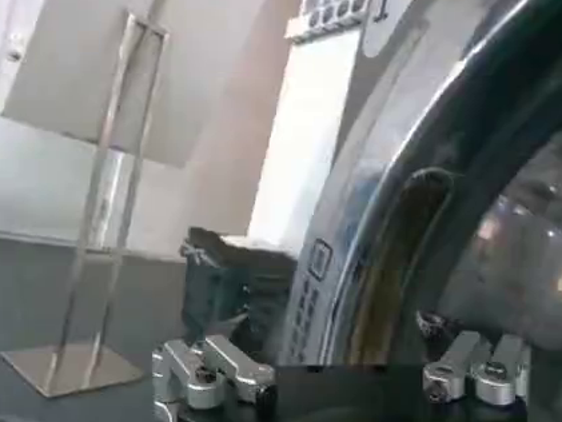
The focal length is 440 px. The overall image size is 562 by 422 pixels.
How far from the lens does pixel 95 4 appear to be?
1.15 metres

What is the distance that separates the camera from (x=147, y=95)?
4.528 feet

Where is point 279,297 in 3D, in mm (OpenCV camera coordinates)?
(-2, 358, 1813)

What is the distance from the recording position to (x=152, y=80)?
136.6cm

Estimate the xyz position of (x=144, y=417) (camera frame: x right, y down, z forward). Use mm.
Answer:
(-351, 535, 1144)

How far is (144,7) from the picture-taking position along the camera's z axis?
1256mm

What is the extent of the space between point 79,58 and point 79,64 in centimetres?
1.7

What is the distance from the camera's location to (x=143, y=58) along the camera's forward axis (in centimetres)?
131.8

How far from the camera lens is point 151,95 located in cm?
137.4

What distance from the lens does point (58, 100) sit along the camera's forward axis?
1.18m

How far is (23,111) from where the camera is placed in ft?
3.73
